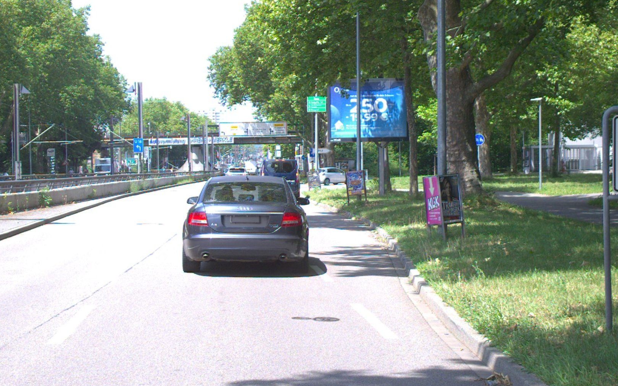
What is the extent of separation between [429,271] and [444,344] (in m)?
6.63

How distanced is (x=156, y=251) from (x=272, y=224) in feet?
22.3

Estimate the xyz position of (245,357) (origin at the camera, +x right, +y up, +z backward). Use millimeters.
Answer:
(-529, -1365, -10927)

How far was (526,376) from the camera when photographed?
31.0 feet

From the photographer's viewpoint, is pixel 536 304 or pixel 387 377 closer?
pixel 387 377

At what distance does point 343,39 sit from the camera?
164 feet

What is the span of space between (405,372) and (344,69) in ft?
138

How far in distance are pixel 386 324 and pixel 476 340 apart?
1924mm

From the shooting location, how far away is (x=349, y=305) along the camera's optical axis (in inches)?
599

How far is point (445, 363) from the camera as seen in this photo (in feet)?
35.0

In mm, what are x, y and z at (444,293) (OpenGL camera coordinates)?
(1597, -1183, -15531)

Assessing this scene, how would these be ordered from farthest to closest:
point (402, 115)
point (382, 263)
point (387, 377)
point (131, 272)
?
point (402, 115), point (382, 263), point (131, 272), point (387, 377)

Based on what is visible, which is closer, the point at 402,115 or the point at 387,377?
the point at 387,377

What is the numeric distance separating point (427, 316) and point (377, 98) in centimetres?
4528

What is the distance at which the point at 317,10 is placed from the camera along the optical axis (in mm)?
50017

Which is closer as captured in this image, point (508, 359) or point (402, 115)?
point (508, 359)

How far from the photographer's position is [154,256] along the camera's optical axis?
2321 centimetres

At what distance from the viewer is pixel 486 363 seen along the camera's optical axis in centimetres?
1078

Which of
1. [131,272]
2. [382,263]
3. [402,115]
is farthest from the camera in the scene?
[402,115]

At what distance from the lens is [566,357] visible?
32.0 ft

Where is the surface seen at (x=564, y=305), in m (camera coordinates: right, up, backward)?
(2.52, -1.10, -13.03)

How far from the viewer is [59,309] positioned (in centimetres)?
1437

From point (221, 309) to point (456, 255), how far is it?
22.8ft
